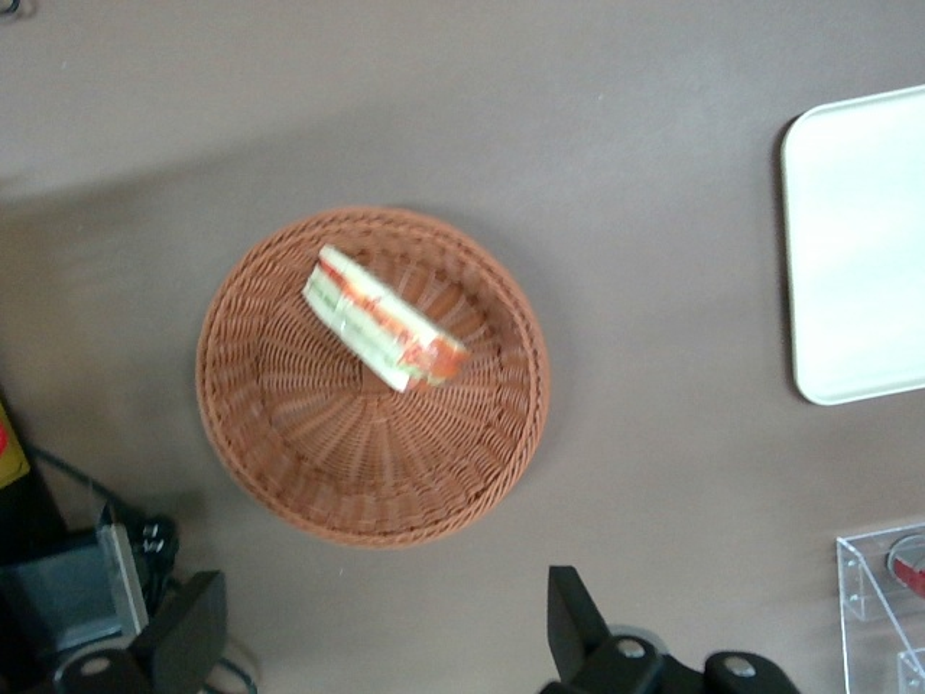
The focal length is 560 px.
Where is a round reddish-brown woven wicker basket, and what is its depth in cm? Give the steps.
Pixel: (370, 466)
Edge pixels: (235, 266), (511, 486)
Apparent span = √((511 - 235)² + (486 - 266)²) = 353 px
True span ≈ 28.5 cm
Distance from the camera = focal length · true span / apparent span = 560 · 28.5 / 353 = 45.2 cm
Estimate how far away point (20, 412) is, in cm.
50.2
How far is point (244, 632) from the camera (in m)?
0.548
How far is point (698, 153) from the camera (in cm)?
48.1
